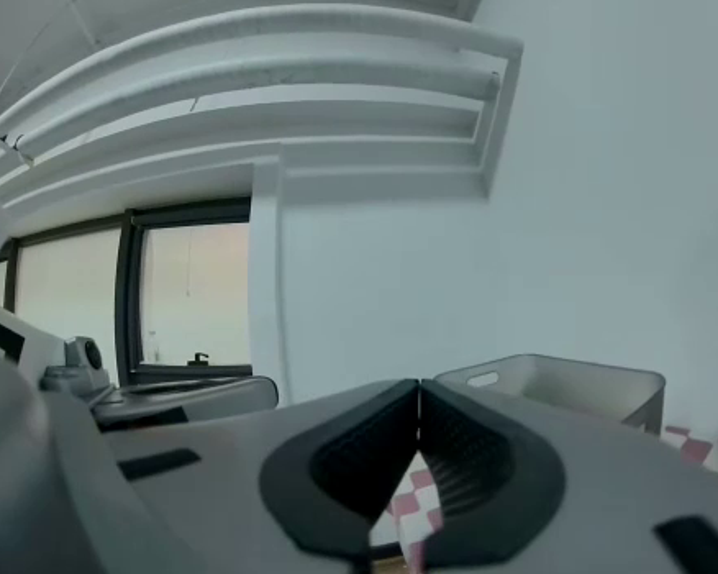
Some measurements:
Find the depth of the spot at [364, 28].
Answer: The camera sees the spot at [364, 28] at a depth of 0.548 metres.
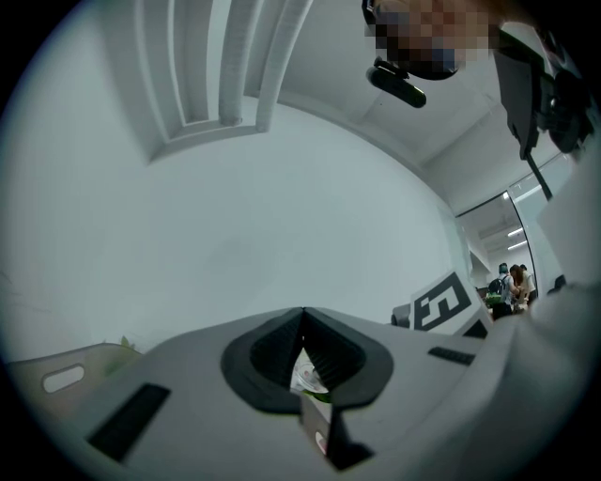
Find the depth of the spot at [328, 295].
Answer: The camera sees the spot at [328, 295] at a depth of 0.525 metres.
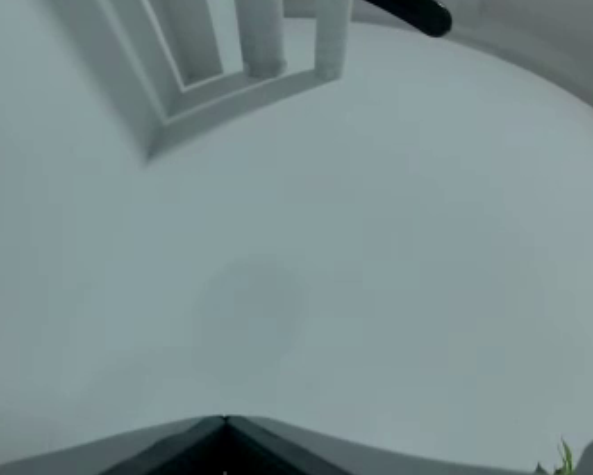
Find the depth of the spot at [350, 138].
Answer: The camera sees the spot at [350, 138] at a depth of 0.744 metres.
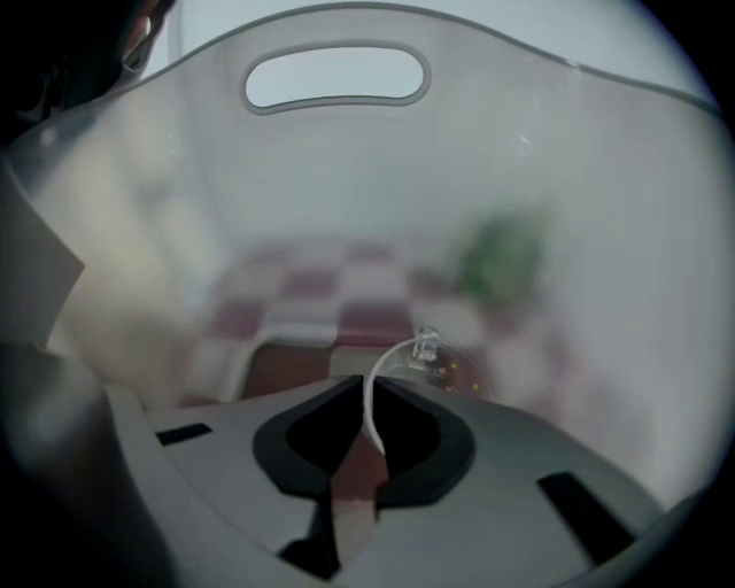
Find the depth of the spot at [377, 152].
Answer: The camera sees the spot at [377, 152] at a depth of 0.092 metres.
